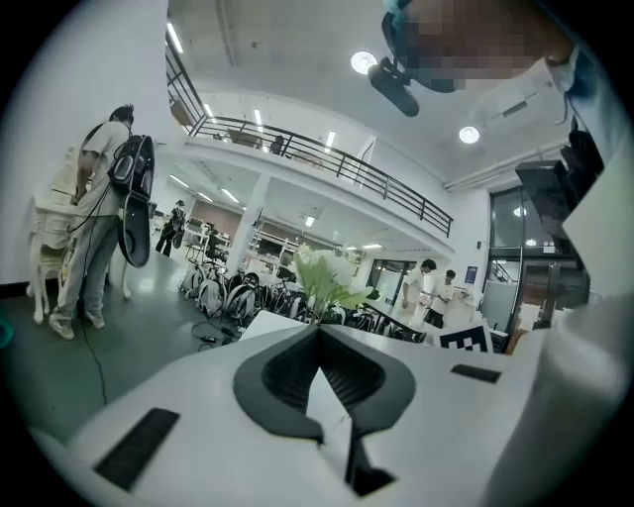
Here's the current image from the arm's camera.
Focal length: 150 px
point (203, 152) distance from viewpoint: 243.1 centimetres
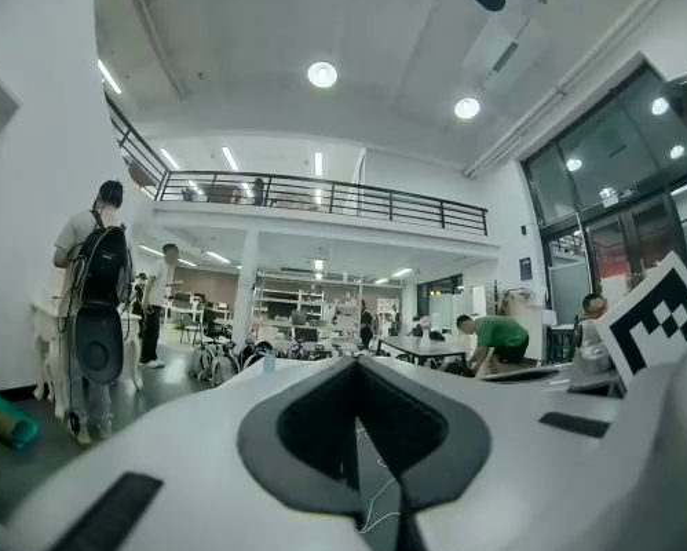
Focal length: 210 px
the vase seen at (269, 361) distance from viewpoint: 88.6 centimetres
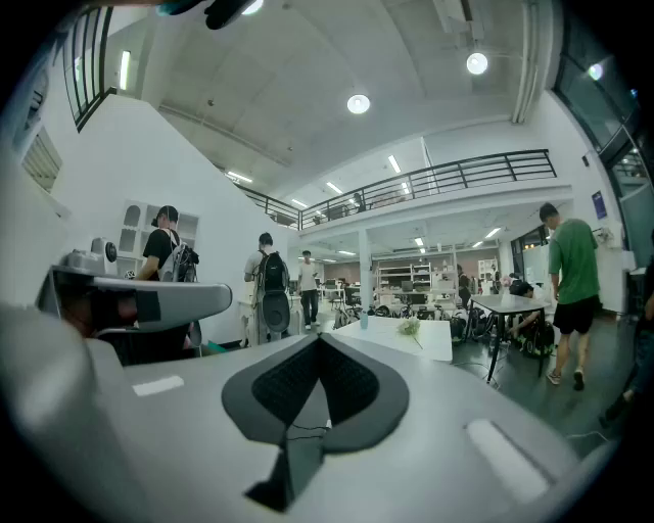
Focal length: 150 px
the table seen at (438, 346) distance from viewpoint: 56.5 centimetres
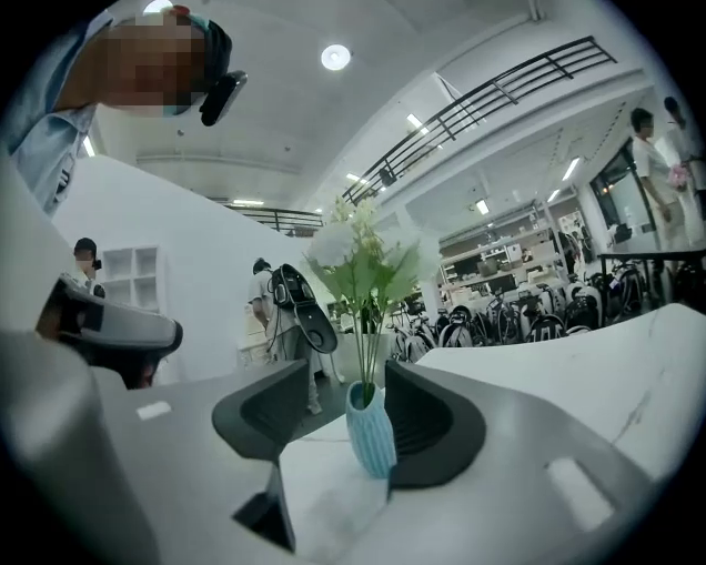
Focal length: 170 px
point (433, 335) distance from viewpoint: 196.1 centimetres
